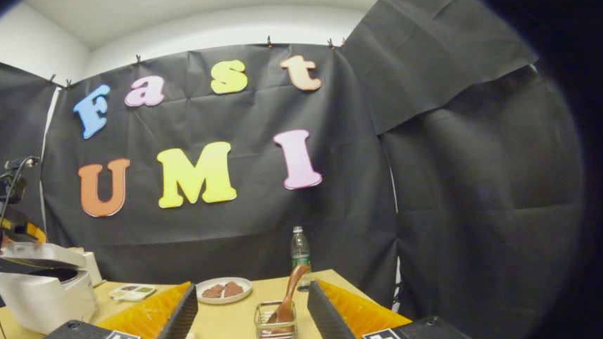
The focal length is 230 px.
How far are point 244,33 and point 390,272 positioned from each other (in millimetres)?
1898

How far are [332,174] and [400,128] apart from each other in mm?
410

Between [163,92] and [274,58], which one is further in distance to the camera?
[274,58]

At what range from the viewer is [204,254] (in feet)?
2.718

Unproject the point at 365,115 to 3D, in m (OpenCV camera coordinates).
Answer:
(0.350, -0.329, 1.144)

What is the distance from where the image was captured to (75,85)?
2.396 feet

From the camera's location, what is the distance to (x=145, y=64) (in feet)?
3.217

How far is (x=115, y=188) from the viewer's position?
0.769 m

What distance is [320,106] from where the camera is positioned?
1.117 meters

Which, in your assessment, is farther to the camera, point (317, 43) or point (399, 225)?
point (317, 43)

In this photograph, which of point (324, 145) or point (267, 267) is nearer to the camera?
point (267, 267)

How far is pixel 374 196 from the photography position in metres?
1.027

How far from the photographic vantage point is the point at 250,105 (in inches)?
42.52

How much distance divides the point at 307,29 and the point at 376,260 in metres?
1.763

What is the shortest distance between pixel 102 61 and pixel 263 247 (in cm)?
206.5

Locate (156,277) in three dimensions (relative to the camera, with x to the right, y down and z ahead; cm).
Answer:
(-62.4, 53.6, 73.7)

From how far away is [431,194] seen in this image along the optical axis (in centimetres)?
81.9

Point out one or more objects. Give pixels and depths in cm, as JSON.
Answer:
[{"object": "wooden spoon", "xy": [287, 299], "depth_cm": 38.7}]
